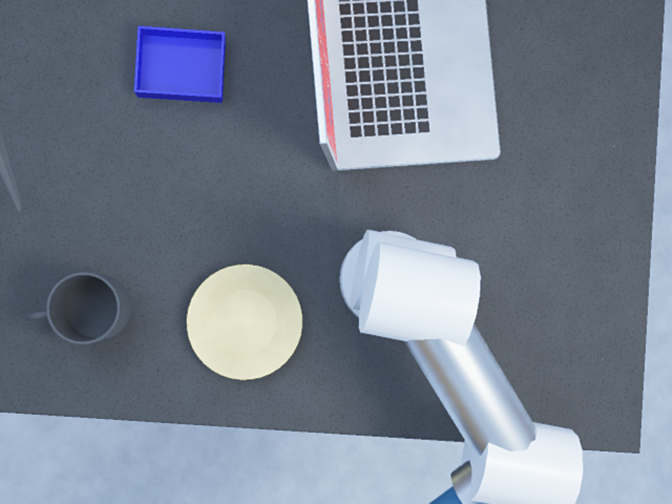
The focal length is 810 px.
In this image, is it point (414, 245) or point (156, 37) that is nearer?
point (414, 245)

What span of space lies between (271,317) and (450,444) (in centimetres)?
100.2

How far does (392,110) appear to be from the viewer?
1.121 meters

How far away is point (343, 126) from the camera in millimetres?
1115

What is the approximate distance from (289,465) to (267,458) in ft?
0.180

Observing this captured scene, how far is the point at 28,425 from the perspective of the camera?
1864 mm

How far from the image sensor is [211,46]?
1112mm

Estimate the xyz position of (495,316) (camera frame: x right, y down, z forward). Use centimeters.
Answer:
(22.2, 9.0, 113.3)

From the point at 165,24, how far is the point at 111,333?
42.6cm

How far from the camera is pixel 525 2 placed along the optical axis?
116.1cm

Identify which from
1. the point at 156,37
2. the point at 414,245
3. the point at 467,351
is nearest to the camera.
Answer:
the point at 467,351

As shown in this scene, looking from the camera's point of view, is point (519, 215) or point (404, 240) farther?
point (519, 215)

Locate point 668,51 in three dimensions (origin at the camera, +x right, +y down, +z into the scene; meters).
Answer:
(0.842, -0.507, 2.060)

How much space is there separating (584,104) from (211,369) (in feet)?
2.103

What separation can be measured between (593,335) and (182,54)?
692 millimetres

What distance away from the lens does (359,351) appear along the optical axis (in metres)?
1.112

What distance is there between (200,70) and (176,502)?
3.776ft

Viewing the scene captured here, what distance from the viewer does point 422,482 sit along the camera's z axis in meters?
1.943

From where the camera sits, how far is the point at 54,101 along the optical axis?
109.1cm

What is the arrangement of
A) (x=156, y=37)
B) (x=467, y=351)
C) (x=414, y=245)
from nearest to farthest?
(x=467, y=351), (x=414, y=245), (x=156, y=37)

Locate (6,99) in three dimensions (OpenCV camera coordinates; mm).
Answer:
(-440, -204, 1086)

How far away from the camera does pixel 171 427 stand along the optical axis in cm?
189.4
